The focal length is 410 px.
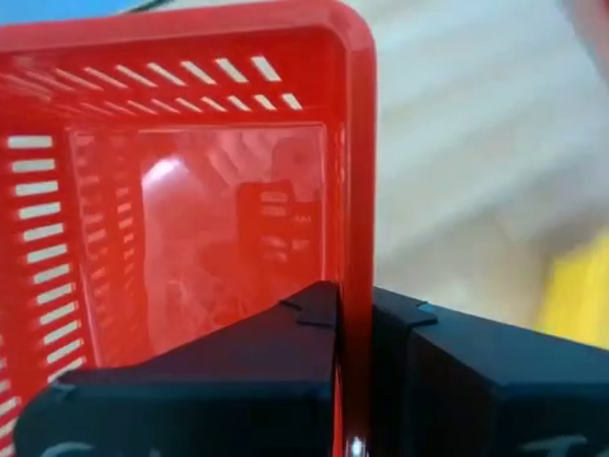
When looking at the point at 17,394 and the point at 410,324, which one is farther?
the point at 17,394

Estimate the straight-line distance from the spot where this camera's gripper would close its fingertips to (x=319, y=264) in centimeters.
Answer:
8.2

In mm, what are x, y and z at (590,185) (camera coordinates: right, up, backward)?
(219, 32, -318)

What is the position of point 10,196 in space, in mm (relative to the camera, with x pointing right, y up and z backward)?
(-120, 13, -163)

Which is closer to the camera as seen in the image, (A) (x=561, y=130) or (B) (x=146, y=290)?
(B) (x=146, y=290)

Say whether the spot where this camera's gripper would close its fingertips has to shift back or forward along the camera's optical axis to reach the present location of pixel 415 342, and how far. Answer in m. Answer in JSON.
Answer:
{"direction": "back", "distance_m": 0.050}

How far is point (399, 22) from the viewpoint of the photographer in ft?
0.911

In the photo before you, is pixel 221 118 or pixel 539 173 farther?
pixel 539 173

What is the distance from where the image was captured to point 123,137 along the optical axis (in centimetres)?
19.0

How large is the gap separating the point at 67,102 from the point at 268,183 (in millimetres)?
85

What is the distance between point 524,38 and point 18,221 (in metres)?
0.344

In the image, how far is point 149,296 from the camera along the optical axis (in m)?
0.201

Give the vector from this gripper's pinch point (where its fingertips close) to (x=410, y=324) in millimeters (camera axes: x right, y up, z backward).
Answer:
(9, 5, 45)

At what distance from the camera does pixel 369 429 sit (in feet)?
0.246

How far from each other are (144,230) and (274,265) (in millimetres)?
66

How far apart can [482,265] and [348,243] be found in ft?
0.836

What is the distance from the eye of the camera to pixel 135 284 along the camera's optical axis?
20.1cm

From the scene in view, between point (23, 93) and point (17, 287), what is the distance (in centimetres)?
8.3

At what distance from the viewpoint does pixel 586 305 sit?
255 millimetres

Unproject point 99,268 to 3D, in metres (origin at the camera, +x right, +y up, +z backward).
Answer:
(-0.101, -0.020, -0.198)

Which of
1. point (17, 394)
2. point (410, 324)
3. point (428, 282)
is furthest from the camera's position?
point (428, 282)

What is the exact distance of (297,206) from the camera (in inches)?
7.42

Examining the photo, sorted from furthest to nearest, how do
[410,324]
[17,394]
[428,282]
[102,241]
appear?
[428,282] > [102,241] > [17,394] > [410,324]

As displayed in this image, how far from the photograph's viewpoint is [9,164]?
0.531 ft

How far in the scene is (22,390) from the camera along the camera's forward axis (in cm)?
16.7

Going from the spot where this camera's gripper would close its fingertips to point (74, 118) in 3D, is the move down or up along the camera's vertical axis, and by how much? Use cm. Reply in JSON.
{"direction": "up", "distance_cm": 6.6}

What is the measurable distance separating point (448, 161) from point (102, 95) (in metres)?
0.224
